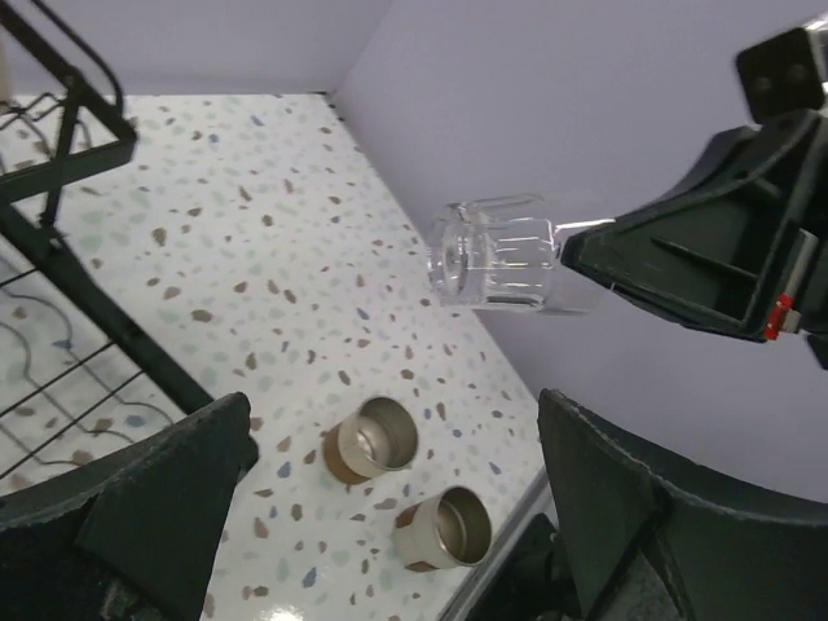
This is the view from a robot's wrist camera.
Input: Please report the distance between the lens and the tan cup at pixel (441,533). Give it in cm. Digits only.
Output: 53.4
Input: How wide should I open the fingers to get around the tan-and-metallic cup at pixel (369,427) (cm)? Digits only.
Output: 9.9
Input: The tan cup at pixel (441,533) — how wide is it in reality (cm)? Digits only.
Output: 6.9
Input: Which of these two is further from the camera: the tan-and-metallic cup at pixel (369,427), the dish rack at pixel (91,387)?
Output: tan-and-metallic cup
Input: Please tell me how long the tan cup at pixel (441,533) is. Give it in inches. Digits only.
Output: 4.0
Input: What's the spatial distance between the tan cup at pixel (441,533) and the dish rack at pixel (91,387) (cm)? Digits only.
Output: 36.6
